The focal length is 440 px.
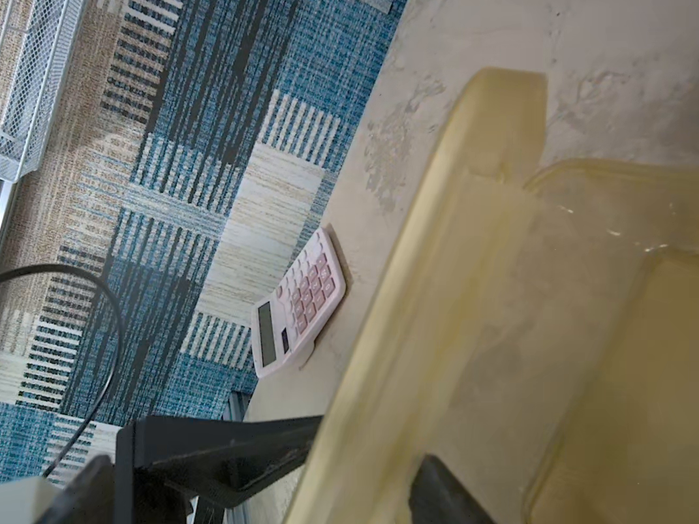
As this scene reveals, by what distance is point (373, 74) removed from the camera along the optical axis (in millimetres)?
623

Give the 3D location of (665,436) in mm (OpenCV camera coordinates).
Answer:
(118, 62, 203)

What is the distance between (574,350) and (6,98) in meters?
0.609

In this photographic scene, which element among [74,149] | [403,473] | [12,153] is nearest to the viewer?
[403,473]

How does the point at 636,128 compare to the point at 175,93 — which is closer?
the point at 636,128

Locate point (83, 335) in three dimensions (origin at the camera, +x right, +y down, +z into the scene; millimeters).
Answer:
(-391, 102, 592)

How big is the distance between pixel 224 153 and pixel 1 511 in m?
0.524

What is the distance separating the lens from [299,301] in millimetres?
505

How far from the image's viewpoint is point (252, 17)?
53.6 centimetres

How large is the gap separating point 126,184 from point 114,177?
1.7cm

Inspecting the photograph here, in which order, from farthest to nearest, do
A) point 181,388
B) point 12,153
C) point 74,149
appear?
1. point 181,388
2. point 74,149
3. point 12,153

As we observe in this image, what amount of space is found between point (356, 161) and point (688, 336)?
1.225 feet

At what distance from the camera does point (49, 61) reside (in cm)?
43.3

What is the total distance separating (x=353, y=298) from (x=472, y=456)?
0.194 metres

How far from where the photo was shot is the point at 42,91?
438 millimetres

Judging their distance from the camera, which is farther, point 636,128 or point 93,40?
point 93,40

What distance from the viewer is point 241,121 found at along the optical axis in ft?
1.880

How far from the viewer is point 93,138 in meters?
0.510

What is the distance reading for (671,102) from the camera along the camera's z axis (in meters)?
0.234

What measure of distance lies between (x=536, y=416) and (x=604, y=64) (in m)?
0.182

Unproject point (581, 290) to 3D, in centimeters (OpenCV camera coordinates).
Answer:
(11.1, 1.2, 24.8)

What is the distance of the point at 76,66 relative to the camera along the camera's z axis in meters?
0.477

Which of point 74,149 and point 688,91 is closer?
point 688,91
